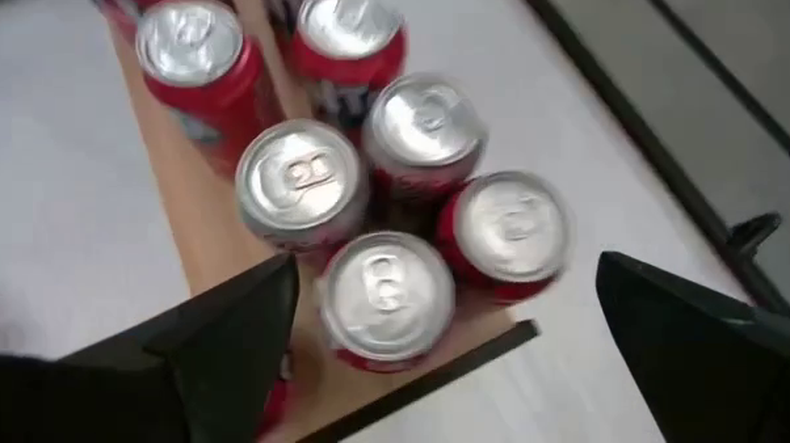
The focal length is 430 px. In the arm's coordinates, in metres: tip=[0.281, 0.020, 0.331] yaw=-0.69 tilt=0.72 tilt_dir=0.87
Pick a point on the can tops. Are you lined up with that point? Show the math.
Can tops: at (383, 286)
Going straight down, the gripper lands at: (431, 313)
Error right in the picture ≈ -0.020 m
Error up in the picture ≈ 0.011 m
Picture right, in the arm's axes = (cos(yaw), sin(yaw)) = (cos(-0.69), sin(-0.69)) = (0.771, -0.637)
Picture up, in the arm's axes = (-sin(yaw), cos(yaw)) = (0.637, 0.771)
Move = error right · picture right + error up · picture up = -0.020 · (0.771, -0.637) + 0.011 · (0.637, 0.771) = (-0.008, 0.021) m
Goal = tip + move = (0.281, 0.020) + (-0.008, 0.021) = (0.273, 0.041) m
Distance to move = √((-0.008)² + 0.021²) = 0.022 m
Lined up (within 0.02 m)? 0.022 ≥ 0.02, so no
